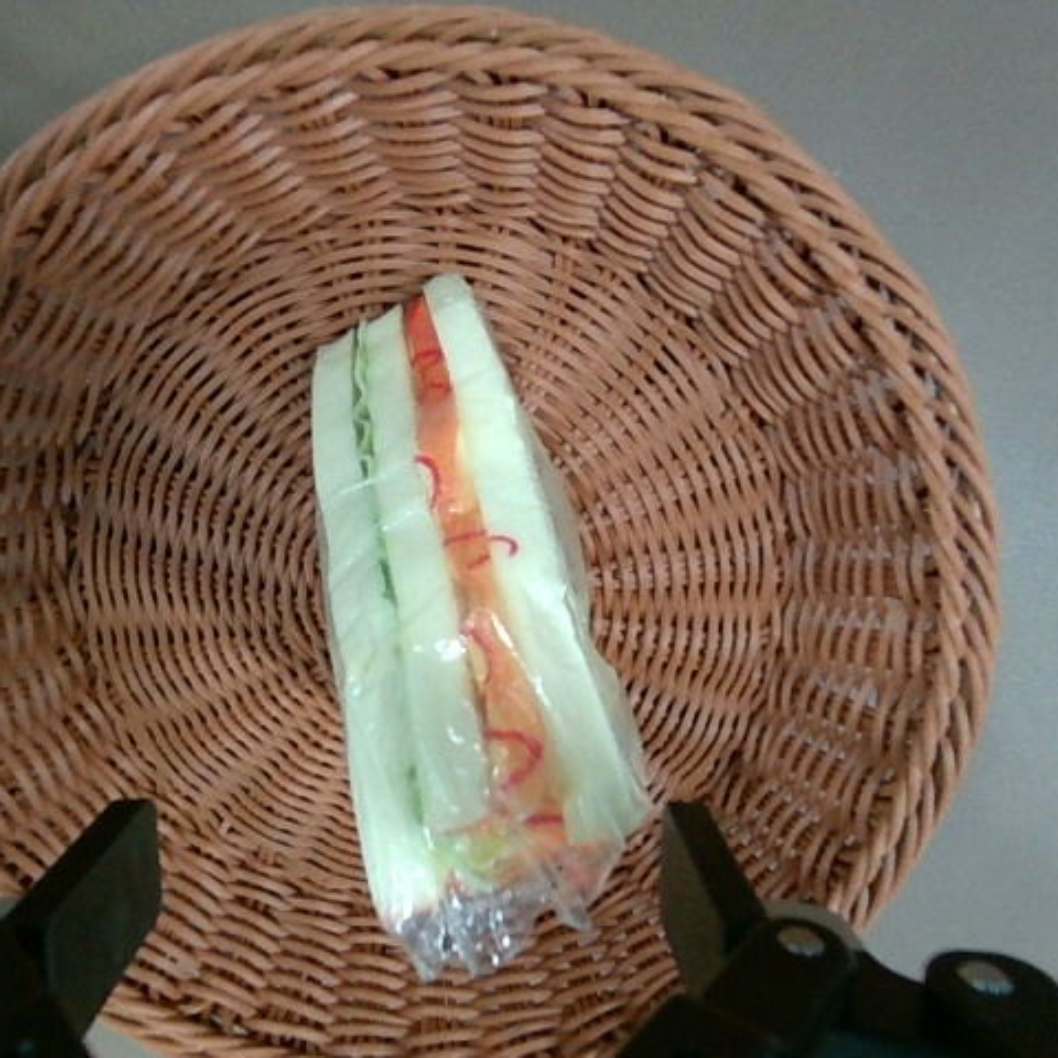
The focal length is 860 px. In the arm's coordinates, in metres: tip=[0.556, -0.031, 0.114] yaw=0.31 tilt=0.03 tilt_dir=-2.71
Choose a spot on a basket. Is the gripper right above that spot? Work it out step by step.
Basket: at (36, 441)
Where the gripper would land: (416, 814)
Offset right in the image ≈ -0.116 m
Offset up in the image ≈ 0.068 m
Image right, in the arm's axes = (cos(yaw), sin(yaw)) = (cos(0.31), sin(0.31)) = (0.952, 0.305)
Image up, in the arm's axes = (-sin(yaw), cos(yaw)) = (-0.305, 0.952)
Move = offset right × image right + offset up × image up = -0.116 × (0.952, 0.305) + 0.068 × (-0.305, 0.952) = (-0.131, 0.029) m
New position = tip + move = (0.556, -0.031) + (-0.131, 0.029) = (0.425, -0.002) m
Length of the move = √((-0.131)² + 0.029²) = 0.134 m
Lined up (within 0.02 m)? 0.134 ≥ 0.02, so no
